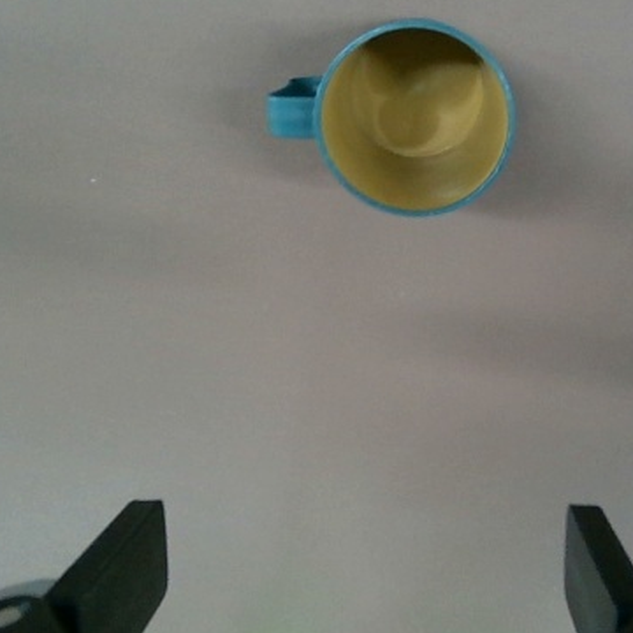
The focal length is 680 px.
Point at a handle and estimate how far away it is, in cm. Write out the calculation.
Location: (291, 106)
Opposite edges: (268, 107), (313, 107)
Apparent span = 313 - 268 = 45 px
Real span ≈ 2.0 cm
Distance = focal length × real span / apparent span = 680 × 2.0 / 45 = 30.2 cm
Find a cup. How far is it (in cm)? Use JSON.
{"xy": [407, 115], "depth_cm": 37.2}
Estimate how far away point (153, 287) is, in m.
0.418
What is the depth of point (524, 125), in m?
0.376
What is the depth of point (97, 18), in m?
0.358
